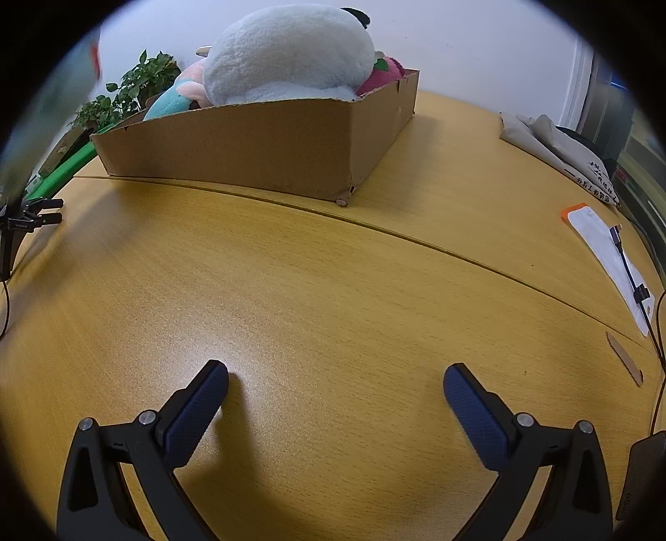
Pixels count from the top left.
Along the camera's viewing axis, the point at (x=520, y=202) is 21 cm out.
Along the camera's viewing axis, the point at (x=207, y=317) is 14 cm out.
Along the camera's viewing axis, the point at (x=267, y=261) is 16 cm out.
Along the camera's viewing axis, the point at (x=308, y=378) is 12 cm out.
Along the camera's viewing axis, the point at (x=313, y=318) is 14 cm out.
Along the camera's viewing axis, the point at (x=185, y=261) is 16 cm out.
